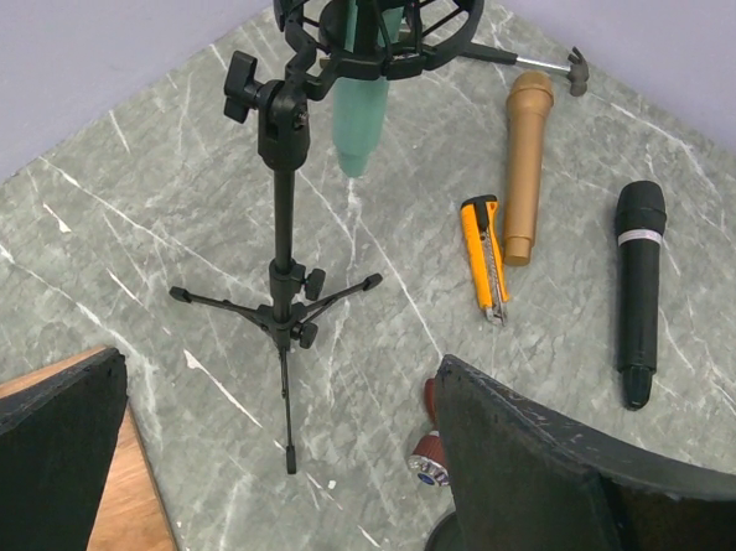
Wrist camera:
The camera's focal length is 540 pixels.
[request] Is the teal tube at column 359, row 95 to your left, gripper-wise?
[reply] no
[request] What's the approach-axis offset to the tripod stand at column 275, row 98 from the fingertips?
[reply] It's 4.5 inches.
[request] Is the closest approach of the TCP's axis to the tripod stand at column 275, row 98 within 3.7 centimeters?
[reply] yes
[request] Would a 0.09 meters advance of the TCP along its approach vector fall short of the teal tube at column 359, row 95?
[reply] yes
